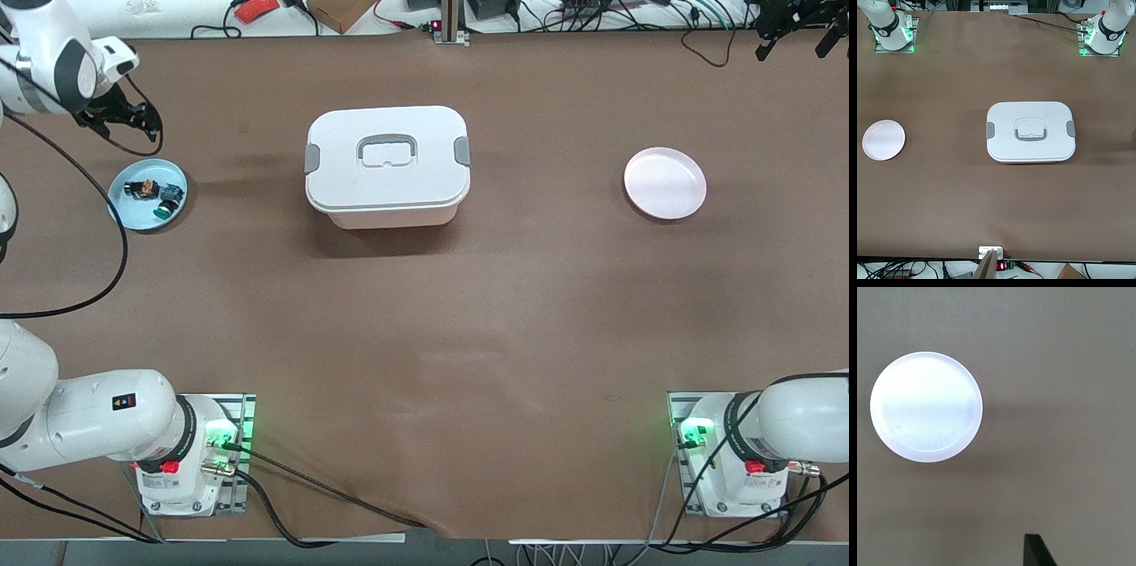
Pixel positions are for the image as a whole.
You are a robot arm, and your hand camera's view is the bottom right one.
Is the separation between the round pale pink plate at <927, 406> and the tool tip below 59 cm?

Yes.

